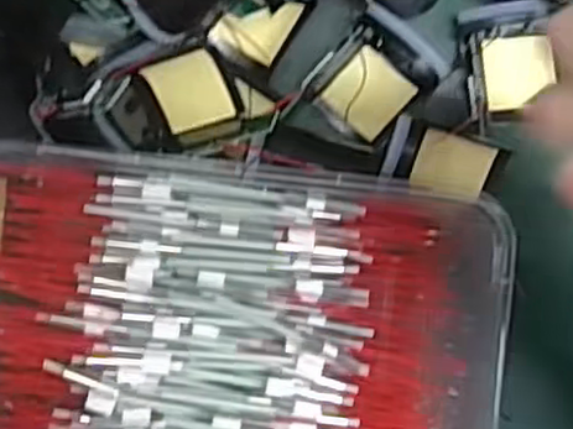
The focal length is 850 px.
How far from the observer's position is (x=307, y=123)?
30.9cm

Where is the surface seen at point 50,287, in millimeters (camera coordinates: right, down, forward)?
(-72, 22, 266)

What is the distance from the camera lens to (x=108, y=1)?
0.273 metres

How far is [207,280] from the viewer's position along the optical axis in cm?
26.8

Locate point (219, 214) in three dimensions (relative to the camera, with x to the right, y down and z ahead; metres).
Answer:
(-0.020, 0.000, 0.263)

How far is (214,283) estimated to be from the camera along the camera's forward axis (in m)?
0.268

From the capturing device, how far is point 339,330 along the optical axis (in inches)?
10.69

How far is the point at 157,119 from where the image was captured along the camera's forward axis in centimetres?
28.9

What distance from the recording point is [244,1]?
283 millimetres

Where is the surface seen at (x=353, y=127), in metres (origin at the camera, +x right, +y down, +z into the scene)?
(0.024, -0.031, 0.305)

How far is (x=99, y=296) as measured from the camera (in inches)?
10.28

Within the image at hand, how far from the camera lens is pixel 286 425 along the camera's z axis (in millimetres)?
265
